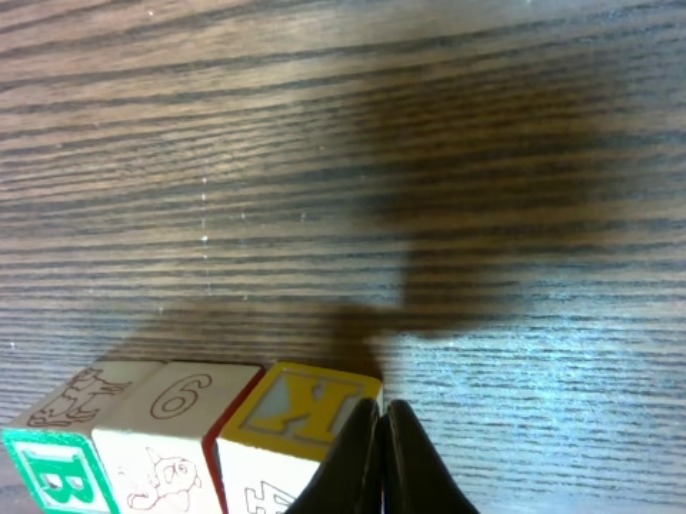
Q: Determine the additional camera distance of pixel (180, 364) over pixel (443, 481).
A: 7.6 cm
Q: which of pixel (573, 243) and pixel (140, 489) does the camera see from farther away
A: pixel (140, 489)
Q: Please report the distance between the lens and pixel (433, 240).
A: 10.0 cm
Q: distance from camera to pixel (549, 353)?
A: 10.1 cm
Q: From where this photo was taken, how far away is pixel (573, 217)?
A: 8.9 cm
